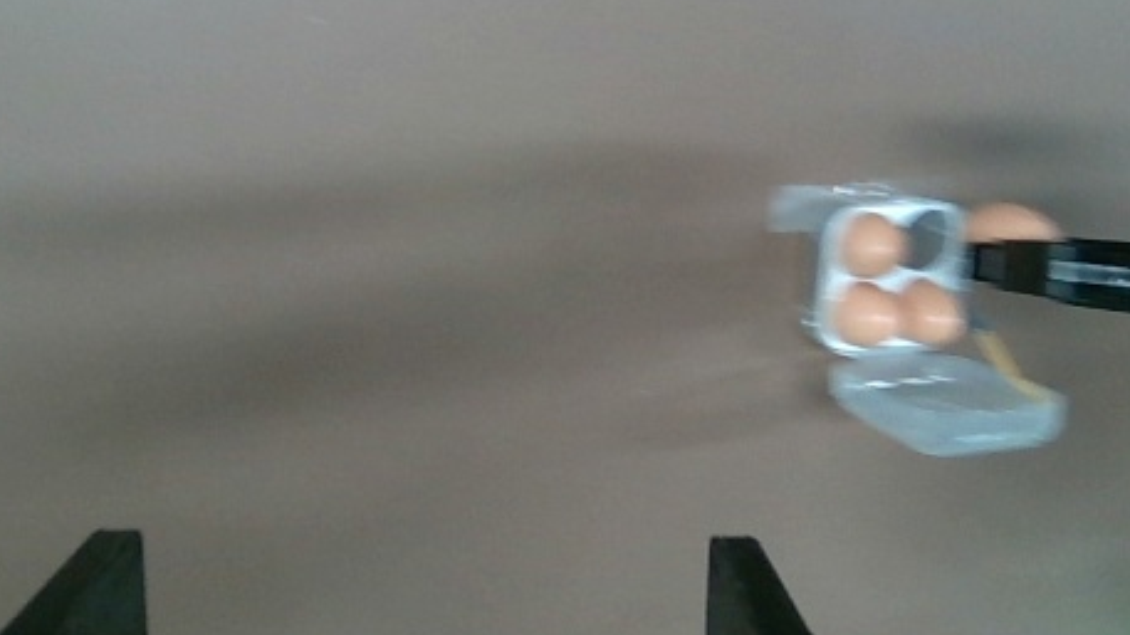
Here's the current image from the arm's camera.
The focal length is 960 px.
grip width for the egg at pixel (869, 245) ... 42 millimeters
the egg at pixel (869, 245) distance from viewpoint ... 601 millimeters
